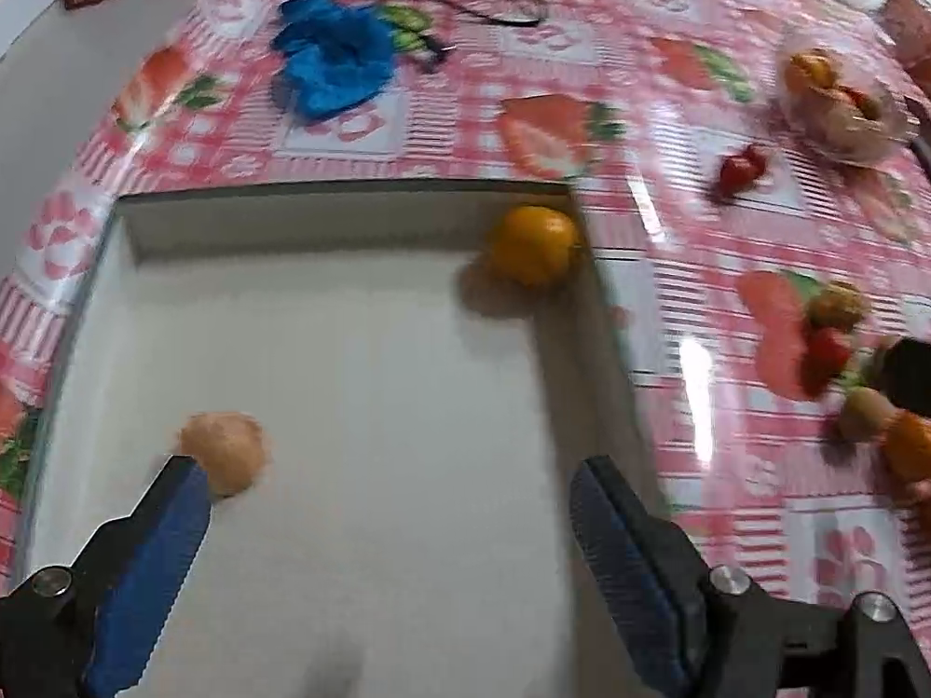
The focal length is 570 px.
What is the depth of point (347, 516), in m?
0.19
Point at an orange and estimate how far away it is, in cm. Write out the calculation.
Position in the image: (534, 245)
Edges: (496, 230), (572, 261)
Apparent size = sqrt((572 - 496)**2 + (261 - 230)**2) = 82 px
Real size ~ 3.3 cm
Distance = focal length * real size / apparent size = 570 * 3.3 / 82 = 22.9 cm
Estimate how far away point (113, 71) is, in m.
1.35
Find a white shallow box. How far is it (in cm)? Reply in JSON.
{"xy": [390, 687], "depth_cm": 15.6}
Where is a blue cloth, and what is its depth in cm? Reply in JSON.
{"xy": [337, 47], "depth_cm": 34.1}
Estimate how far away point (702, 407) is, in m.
0.21
